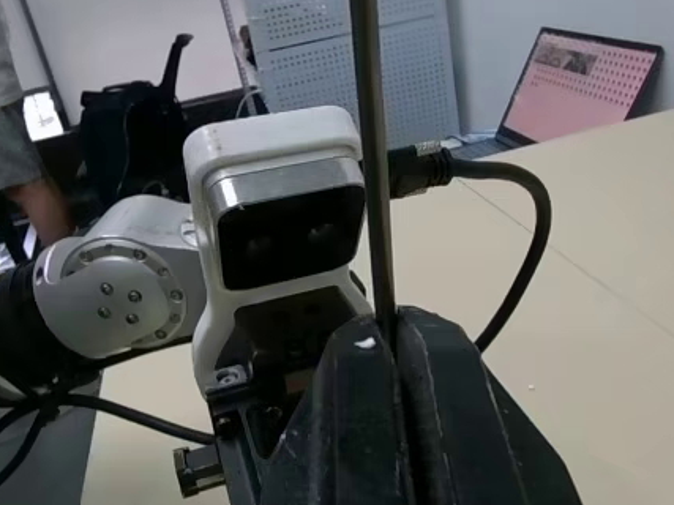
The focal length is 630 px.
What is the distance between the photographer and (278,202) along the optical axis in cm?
15.1

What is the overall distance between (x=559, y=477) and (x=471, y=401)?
0.038ft

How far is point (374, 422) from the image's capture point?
2.59 inches

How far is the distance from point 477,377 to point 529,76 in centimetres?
117.7

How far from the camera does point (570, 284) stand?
485 mm

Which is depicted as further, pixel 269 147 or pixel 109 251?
pixel 109 251

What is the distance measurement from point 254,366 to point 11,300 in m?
0.147

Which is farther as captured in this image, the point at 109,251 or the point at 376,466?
the point at 109,251

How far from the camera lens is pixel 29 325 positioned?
0.267 metres

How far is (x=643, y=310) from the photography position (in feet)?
1.445

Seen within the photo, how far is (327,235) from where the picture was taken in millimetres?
164

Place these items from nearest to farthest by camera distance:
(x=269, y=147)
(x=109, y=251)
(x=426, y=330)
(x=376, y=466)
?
(x=376, y=466) → (x=426, y=330) → (x=269, y=147) → (x=109, y=251)

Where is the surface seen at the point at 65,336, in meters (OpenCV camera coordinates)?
(-0.118, 0.037, 0.265)

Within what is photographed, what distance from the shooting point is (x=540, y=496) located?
61mm

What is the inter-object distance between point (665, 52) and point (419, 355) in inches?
38.67

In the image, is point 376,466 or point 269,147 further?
point 269,147

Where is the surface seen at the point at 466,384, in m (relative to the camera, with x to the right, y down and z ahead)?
(0.015, 0.015, 0.071)

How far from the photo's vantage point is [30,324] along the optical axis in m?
0.267

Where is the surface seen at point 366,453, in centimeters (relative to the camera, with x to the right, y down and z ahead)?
(0.3, 2.0, 6.2)

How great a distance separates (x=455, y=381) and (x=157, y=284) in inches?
8.01

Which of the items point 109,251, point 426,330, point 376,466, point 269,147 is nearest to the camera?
point 376,466

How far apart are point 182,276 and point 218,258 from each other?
10.5 centimetres

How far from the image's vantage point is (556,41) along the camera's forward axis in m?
1.098
